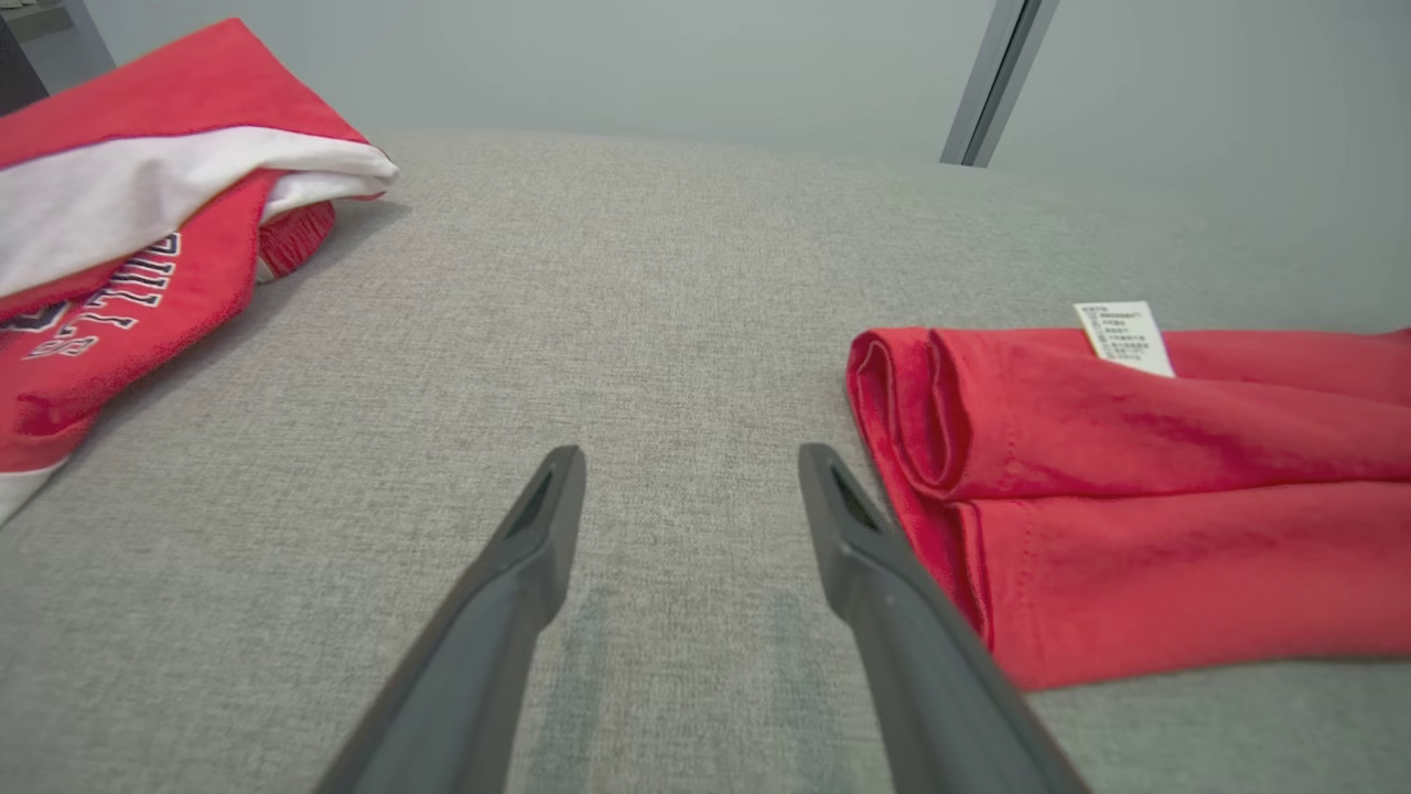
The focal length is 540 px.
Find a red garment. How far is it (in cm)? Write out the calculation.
Location: (1237, 566)
Endpoints: (1129, 368), (1129, 674)
Apparent span = 674 - 368 = 306 px
Actual span ~ 7.8 cm
Depth = focal length * actual span / apparent span = 540 * 7.8 / 306 = 13.8 cm
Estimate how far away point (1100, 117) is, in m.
0.59
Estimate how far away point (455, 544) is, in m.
0.14
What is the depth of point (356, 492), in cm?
14.9
